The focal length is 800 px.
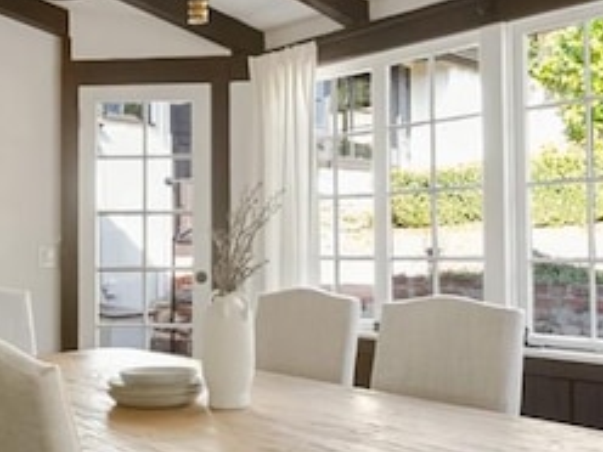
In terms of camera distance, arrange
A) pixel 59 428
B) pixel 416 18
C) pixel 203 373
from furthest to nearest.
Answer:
pixel 416 18 > pixel 203 373 > pixel 59 428

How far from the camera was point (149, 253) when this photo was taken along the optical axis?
4373 mm

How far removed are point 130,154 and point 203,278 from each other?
0.80 meters

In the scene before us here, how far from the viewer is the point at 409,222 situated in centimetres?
384

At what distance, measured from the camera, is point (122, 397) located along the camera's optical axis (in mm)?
2075

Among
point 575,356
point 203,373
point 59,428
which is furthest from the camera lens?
point 575,356

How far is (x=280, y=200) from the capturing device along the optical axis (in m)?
4.14

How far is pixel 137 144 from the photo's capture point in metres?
4.39

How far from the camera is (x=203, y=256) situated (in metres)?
4.33

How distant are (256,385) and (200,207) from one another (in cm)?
205

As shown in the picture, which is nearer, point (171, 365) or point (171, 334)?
point (171, 365)

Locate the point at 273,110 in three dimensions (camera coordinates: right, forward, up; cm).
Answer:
(-16, 422, 60)

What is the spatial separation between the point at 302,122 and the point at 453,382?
203 centimetres

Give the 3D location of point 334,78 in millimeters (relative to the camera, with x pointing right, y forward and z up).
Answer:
(156, 4236, 763)

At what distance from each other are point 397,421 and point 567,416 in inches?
55.6

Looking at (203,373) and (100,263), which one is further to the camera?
(100,263)

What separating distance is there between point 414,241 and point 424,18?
102 cm

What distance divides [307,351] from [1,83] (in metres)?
2.40

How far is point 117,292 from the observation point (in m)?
4.33

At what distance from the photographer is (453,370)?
7.80 ft

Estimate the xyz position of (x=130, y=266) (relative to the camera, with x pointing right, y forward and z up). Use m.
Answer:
(-0.95, 4.36, -0.22)

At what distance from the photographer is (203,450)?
1.68 meters

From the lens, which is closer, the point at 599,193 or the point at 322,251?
the point at 599,193
